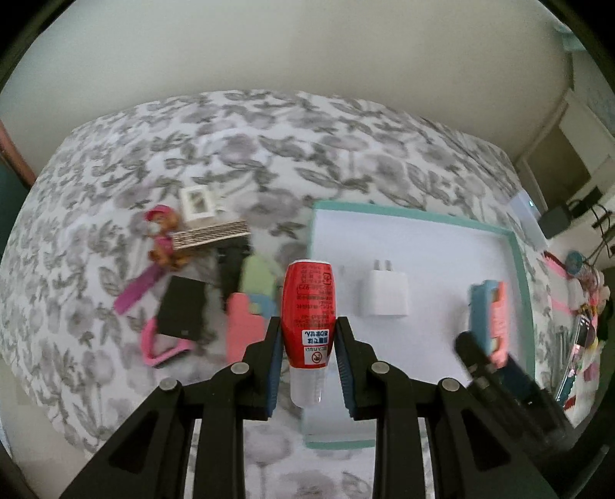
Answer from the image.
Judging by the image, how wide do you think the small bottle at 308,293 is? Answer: Roughly 2.5 cm.
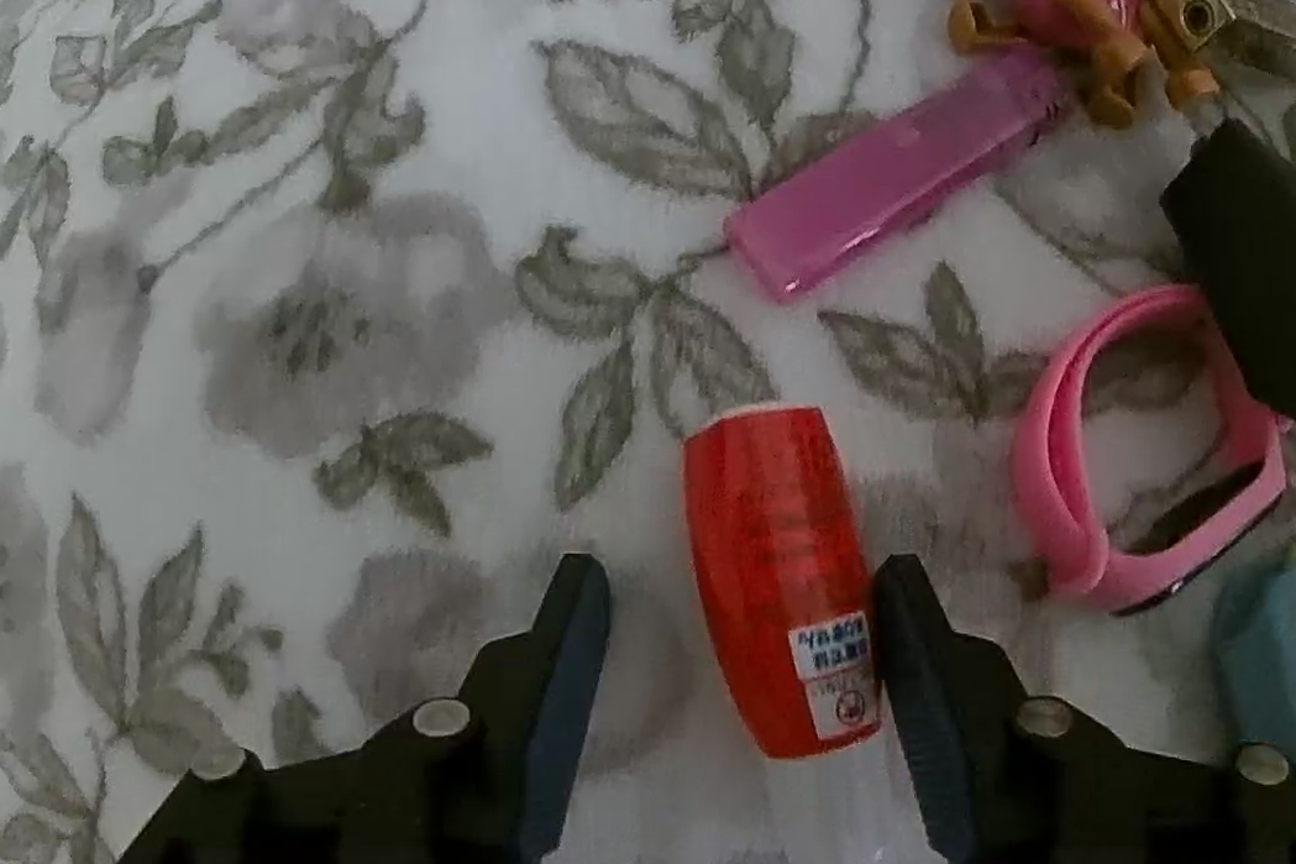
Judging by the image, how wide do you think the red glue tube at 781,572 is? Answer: Roughly 2.4 cm.
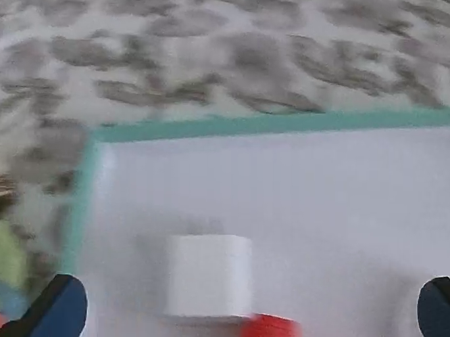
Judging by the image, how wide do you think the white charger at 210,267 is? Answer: Roughly 4.0 cm.
